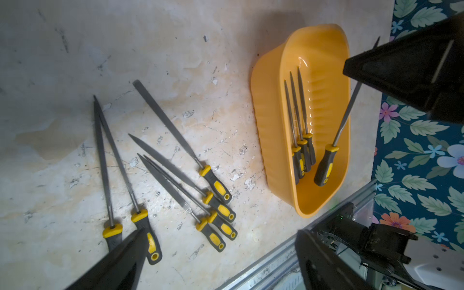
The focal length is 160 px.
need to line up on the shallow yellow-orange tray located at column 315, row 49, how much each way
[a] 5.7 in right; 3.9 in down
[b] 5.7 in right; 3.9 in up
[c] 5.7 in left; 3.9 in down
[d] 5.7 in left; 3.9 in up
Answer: b
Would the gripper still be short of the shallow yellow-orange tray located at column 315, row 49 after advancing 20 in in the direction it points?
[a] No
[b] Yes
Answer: a
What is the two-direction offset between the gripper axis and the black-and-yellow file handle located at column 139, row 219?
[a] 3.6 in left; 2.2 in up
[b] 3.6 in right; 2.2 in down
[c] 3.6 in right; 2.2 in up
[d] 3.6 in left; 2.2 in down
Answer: d
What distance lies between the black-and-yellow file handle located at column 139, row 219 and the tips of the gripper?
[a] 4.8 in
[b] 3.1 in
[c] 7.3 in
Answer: a
